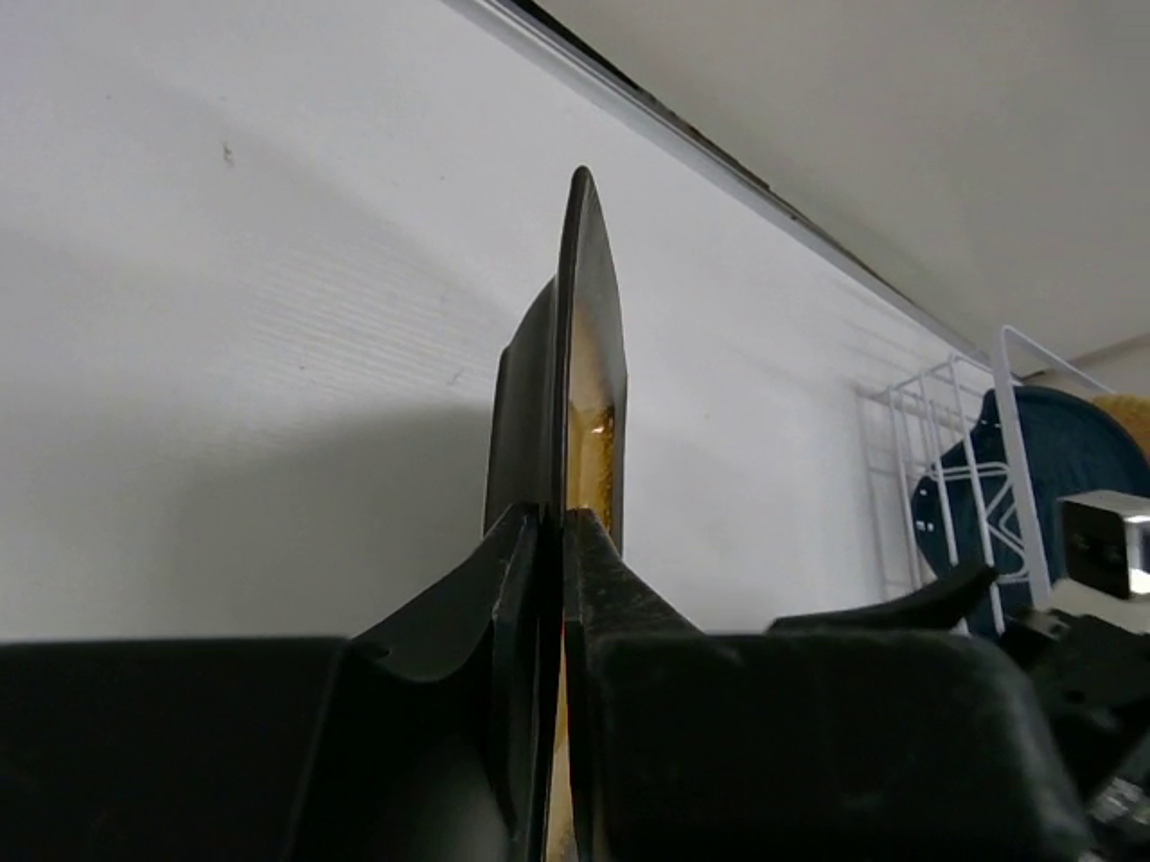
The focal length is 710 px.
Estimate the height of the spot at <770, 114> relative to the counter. roughly 39 mm
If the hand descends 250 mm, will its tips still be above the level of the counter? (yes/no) no
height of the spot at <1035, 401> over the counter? roughly 110 mm
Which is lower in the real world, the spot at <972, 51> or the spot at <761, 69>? the spot at <761, 69>
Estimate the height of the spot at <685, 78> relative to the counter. roughly 20 mm
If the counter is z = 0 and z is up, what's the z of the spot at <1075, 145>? roughly 171 mm
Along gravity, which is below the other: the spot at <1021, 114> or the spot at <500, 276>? the spot at <500, 276>
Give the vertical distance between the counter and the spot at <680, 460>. roughly 0 mm
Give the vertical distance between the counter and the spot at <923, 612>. roughly 112 mm
